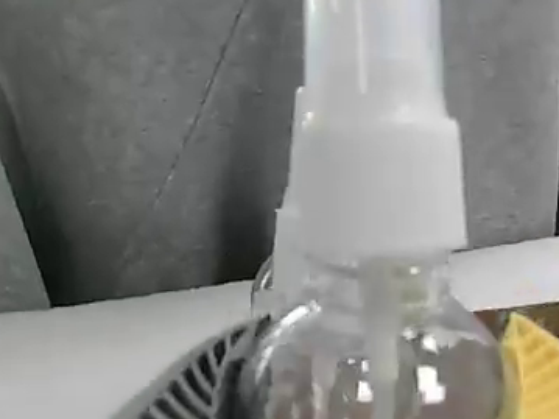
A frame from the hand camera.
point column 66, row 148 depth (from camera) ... 421 mm
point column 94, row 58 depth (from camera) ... 398 mm
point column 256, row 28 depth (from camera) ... 389 mm
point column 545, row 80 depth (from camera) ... 422 mm
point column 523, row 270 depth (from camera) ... 421 mm
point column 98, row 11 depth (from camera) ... 387 mm
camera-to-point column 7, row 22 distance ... 391 mm
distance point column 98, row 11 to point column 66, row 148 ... 83 mm
